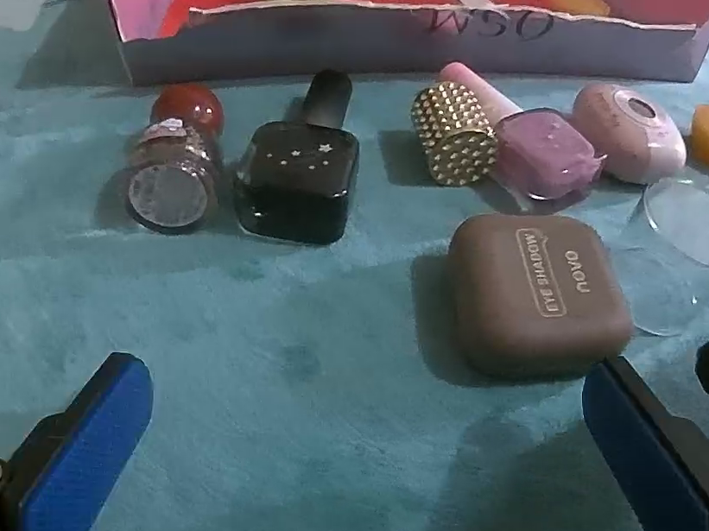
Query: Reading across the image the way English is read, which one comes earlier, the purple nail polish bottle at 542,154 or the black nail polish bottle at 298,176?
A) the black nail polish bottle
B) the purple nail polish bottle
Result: A) the black nail polish bottle
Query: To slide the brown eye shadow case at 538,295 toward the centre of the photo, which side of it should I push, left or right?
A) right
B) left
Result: A) right
